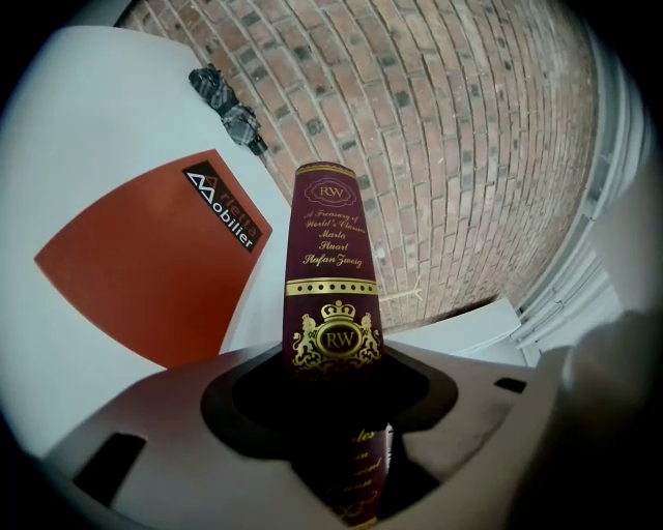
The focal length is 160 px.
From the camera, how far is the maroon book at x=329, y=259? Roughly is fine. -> about 93 millimetres
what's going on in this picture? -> a fisheye view shows a maroon book with gold lettering up close, with a red-orange panel, a plaid folded item and a brick wall beyond it.
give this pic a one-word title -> classics
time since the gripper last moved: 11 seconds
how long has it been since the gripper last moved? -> it's been 11 seconds since the gripper last moved.
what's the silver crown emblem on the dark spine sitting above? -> the crown emblem is actually gold, not silver, and it sits above the letters rw.
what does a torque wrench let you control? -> how tightly a bolt is turned
